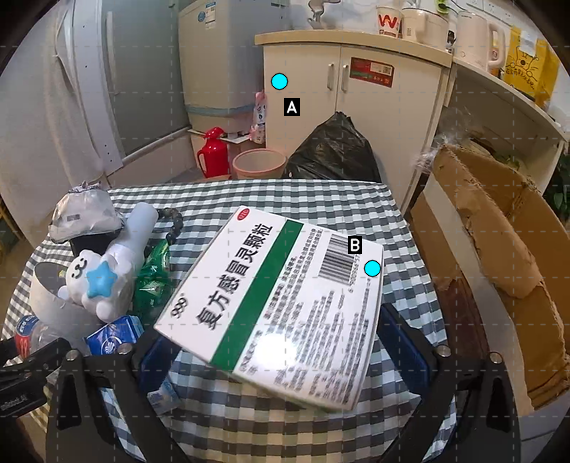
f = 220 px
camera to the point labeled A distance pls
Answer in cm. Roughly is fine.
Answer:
Roughly 73 cm
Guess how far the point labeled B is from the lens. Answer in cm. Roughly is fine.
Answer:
Roughly 9 cm
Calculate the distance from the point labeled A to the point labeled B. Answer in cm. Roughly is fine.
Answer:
Roughly 91 cm
